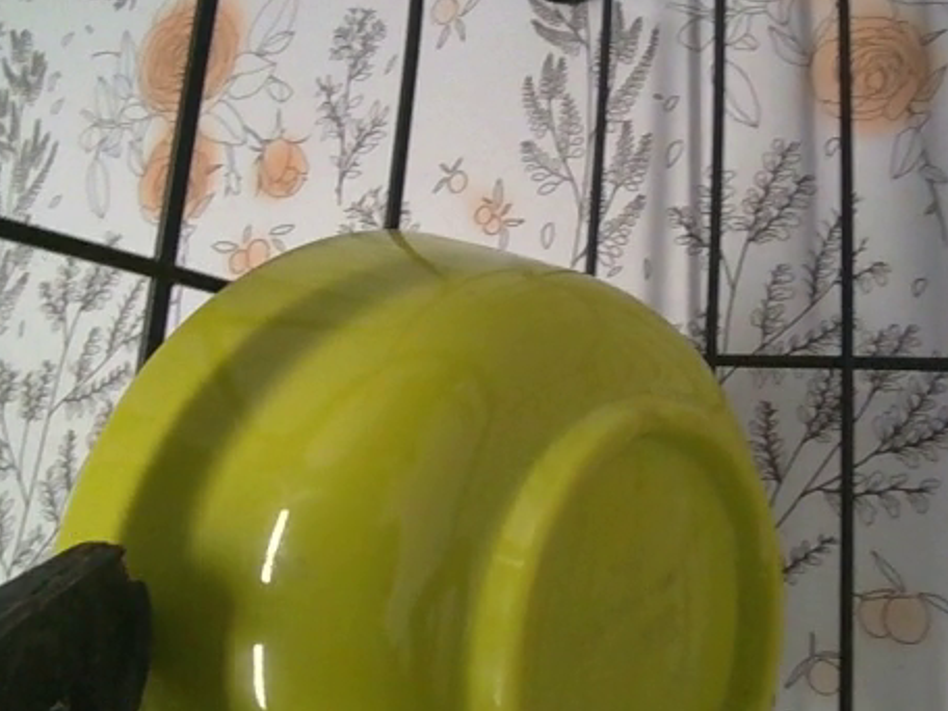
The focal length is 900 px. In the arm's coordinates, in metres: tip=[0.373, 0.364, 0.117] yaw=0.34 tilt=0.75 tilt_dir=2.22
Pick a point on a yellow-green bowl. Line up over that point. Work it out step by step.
Yellow-green bowl: at (418, 483)
Spot straight below the gripper: (572, 591)
Gap right in the picture ≈ -0.014 m
Gap up in the picture ≈ 0.011 m
Picture right, in the arm's axes = (cos(yaw), sin(yaw)) = (cos(0.34), sin(0.34)) = (0.943, 0.333)
Picture up, in the arm's axes = (-sin(yaw), cos(yaw)) = (-0.333, 0.943)
Move = gap right × picture right + gap up × picture up = -0.014 × (0.943, 0.333) + 0.011 × (-0.333, 0.943) = (-0.017, 0.006) m
New position = tip + move = (0.373, 0.364) + (-0.017, 0.006) = (0.356, 0.370) m
Distance to move = √((-0.017)² + 0.006²) = 0.018 m
Already lined up (within 0.02 m)? 0.018 < 0.02, so yes
